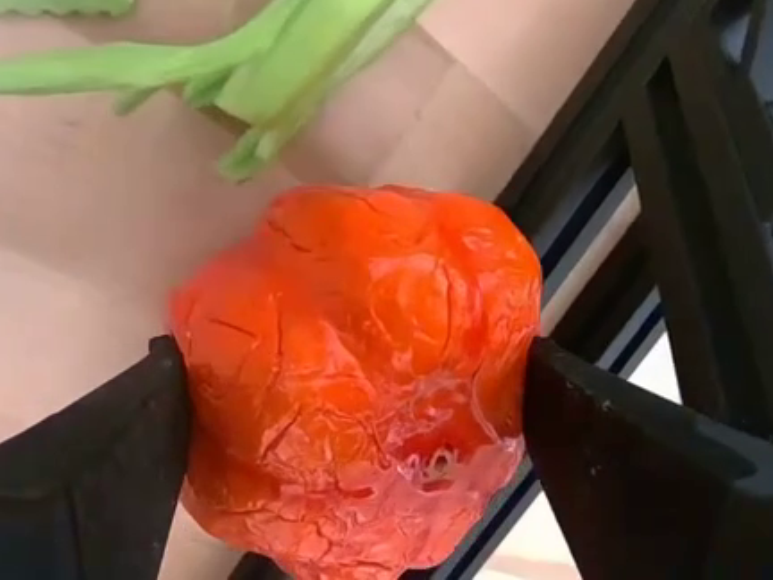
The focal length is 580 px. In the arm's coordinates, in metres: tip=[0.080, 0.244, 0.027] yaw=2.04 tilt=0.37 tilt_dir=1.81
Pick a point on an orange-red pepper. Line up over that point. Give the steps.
Orange-red pepper: pixel (356, 321)
Where the gripper would land: (364, 359)
Offset right in the picture: about -0.009 m
Offset up in the picture: about 0.018 m
Picture right, in the arm's axes = (cos(yaw), sin(yaw)) = (cos(2.04), sin(2.04)) = (-0.452, 0.892)
Picture up, in the arm's axes = (-sin(yaw), cos(yaw)) = (-0.892, -0.452)
Move = offset right * picture right + offset up * picture up = -0.009 * (-0.452, 0.892) + 0.018 * (-0.892, -0.452) = (-0.012, -0.016) m
Goal = tip + move = (0.080, 0.244) + (-0.012, -0.016) = (0.068, 0.228) m
Length of the move = sqrt((-0.012)^2 + (-0.016)^2) = 0.02000 m
Lined up to begin with (within 0.02 m)? 0.02000 >= 0.02, so no
